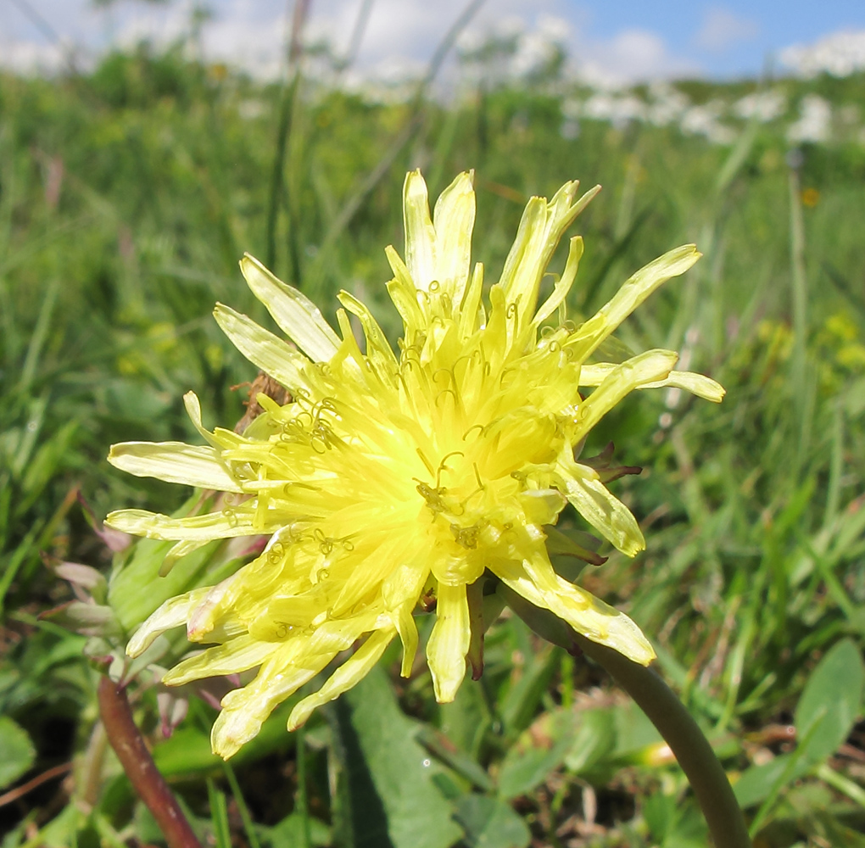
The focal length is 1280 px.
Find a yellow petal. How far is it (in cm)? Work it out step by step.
Pixel: (186, 526)
Edge pixels: (105, 522), (278, 526)
Apparent span = √((278 − 105)² + (526 − 522)²) = 173 px
True span ≈ 1.1 cm
Depth = focal length × true span ÷ apparent span = 1280 × 1.1 ÷ 173 = 8.1 cm
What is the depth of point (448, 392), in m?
0.077
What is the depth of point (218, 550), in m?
0.080
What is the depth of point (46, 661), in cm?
10.0
